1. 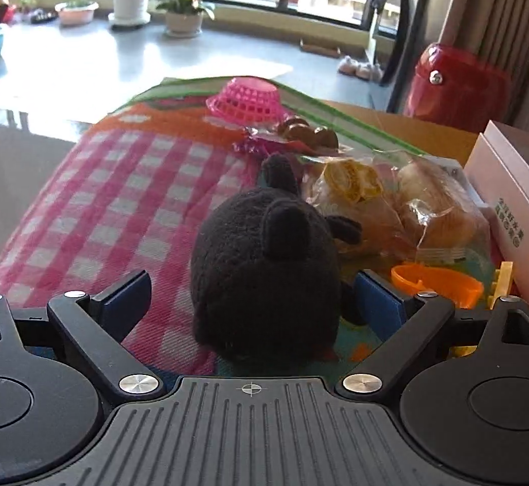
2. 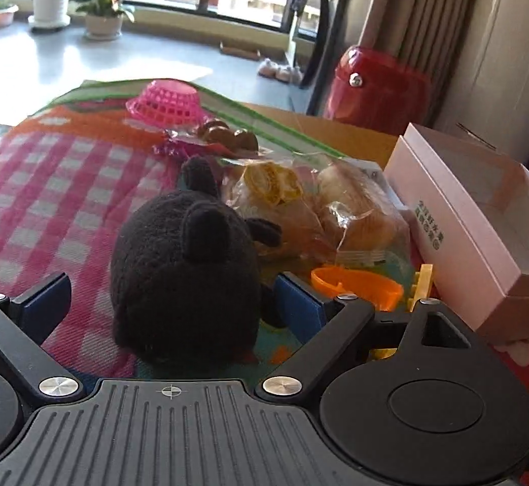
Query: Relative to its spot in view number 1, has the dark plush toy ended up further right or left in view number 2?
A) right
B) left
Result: B) left
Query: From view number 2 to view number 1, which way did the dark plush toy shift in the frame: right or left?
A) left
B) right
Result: B) right
